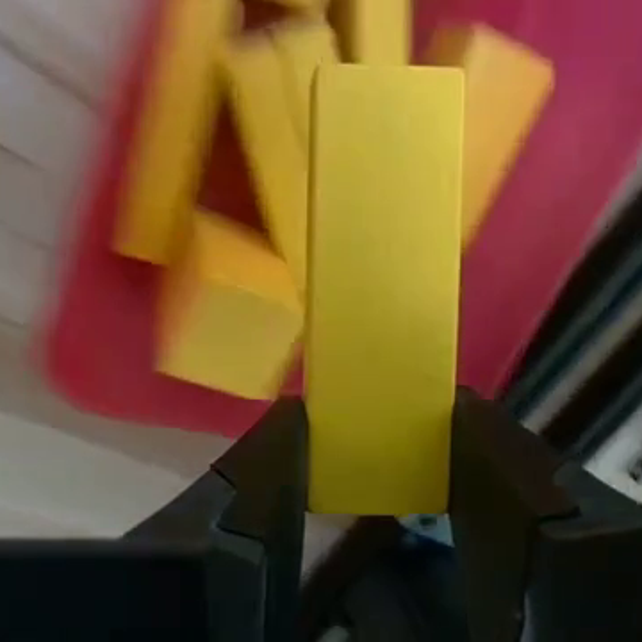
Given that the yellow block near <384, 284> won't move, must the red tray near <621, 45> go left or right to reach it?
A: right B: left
B
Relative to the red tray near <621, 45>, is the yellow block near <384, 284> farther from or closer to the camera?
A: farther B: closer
B
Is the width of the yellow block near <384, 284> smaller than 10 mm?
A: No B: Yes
A
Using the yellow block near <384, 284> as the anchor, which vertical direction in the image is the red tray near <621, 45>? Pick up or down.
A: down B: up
B
